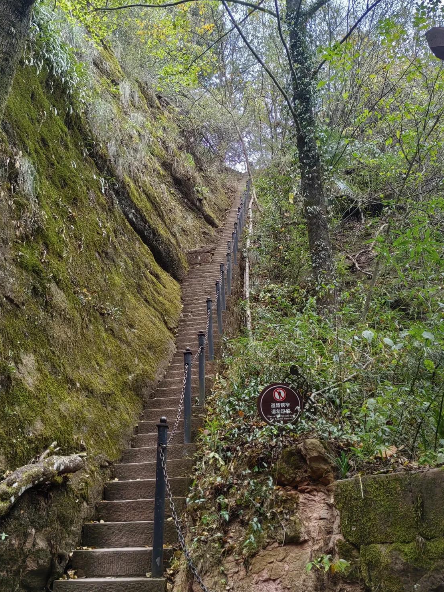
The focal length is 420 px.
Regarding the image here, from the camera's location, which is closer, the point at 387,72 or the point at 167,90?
the point at 387,72

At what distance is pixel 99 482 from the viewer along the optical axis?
451cm

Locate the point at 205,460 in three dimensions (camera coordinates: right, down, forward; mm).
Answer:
(-186, 1780, 4538)

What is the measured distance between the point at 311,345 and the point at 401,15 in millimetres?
8620

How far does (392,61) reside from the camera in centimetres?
788

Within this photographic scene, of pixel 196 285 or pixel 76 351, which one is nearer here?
pixel 76 351

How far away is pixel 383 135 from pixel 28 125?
667 cm

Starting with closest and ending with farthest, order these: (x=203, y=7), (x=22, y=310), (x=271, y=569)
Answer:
(x=271, y=569)
(x=22, y=310)
(x=203, y=7)

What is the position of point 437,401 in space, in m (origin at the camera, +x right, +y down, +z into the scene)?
(1.68, 0.83, 3.32)

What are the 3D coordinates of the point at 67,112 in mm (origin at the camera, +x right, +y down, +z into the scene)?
(-2579, -3060, 7051)

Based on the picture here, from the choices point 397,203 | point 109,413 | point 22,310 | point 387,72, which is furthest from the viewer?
point 387,72

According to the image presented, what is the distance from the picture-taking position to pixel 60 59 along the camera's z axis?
672cm

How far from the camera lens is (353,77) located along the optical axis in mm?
9448

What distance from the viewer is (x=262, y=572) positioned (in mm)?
3137

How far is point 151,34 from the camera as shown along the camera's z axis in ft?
35.5

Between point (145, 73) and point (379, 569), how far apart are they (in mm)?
16644

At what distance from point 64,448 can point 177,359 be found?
11.4 feet

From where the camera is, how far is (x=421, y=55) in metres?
13.0

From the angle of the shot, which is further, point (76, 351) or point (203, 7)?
point (203, 7)

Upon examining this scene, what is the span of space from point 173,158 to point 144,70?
3539 mm

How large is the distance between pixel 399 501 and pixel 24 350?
349 centimetres

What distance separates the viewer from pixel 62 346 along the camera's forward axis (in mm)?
4756

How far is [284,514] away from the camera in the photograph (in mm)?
3318
